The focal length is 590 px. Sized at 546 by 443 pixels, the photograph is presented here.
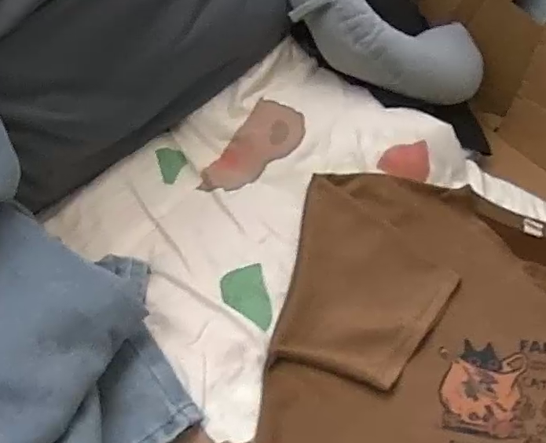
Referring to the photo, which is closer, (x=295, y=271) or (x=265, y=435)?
(x=265, y=435)

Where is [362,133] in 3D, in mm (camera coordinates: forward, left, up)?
(705, -105, 107)

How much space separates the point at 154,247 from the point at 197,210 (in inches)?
2.64

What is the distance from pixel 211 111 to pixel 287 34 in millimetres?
153

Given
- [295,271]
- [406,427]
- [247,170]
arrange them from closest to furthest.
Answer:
[406,427] → [295,271] → [247,170]

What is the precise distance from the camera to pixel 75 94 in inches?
23.12

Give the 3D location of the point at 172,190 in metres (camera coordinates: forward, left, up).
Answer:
(0.665, 0.113, 0.037)

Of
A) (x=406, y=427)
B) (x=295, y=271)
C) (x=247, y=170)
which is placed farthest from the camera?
(x=247, y=170)

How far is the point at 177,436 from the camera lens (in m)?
0.477

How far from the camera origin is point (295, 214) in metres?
0.656

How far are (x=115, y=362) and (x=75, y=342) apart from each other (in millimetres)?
69

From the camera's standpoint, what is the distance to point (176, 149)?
0.704 m

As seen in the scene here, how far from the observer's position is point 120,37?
59.4cm

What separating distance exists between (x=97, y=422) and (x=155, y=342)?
106 millimetres

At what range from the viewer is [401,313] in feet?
1.936

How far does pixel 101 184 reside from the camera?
0.666 meters

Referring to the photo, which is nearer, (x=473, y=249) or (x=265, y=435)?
(x=265, y=435)

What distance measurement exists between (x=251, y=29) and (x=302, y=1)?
7.6 cm

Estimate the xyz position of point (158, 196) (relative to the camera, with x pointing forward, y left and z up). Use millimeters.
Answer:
(658, 128, 30)

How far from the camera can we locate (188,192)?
665 millimetres

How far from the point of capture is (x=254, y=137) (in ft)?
2.310

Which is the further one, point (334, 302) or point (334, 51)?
point (334, 51)

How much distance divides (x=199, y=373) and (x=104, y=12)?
0.374 meters
